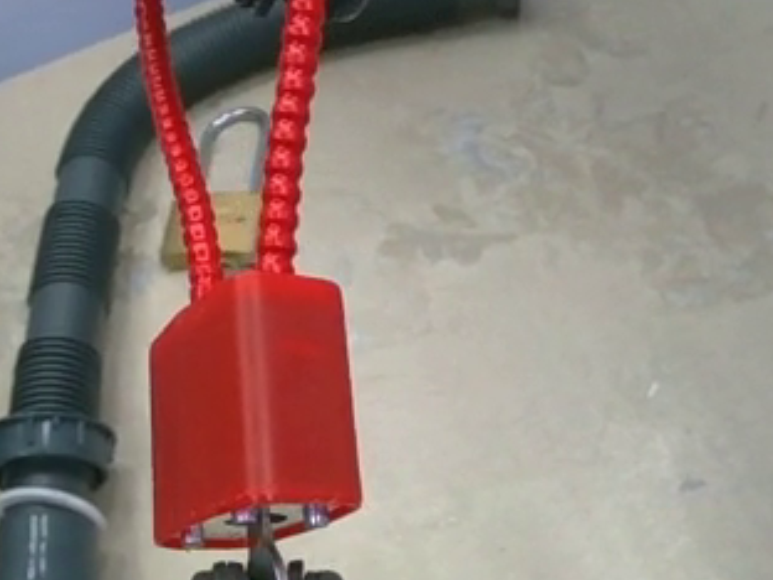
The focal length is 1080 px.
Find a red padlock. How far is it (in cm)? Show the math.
Pixel: (251, 350)
Edge pixels: (251, 271), (257, 511)
Size in pixels = √((257 - 251)² + (511 - 271)²) = 240 px
Actual size ≈ 3.1 cm
Distance = focal length × actual size / size in pixels = 1080 × 3.1 / 240 = 13.9 cm
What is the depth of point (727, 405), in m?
0.51
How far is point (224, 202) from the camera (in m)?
0.64
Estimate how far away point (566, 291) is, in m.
0.56
